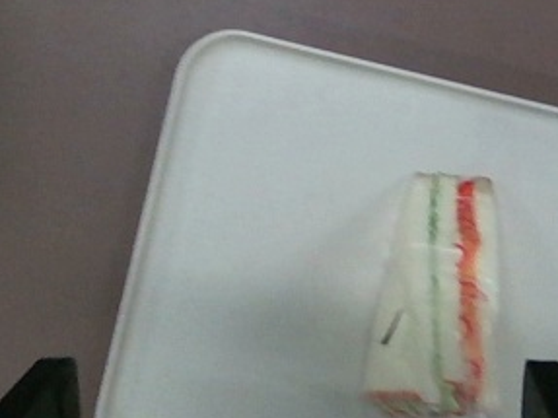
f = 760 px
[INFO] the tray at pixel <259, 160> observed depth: 17.8 in
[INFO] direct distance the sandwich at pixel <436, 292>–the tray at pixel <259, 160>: 5.1 in
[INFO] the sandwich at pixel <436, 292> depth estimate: 16.3 in
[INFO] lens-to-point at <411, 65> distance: 17.6 in
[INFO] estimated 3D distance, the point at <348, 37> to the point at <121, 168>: 6.2 in
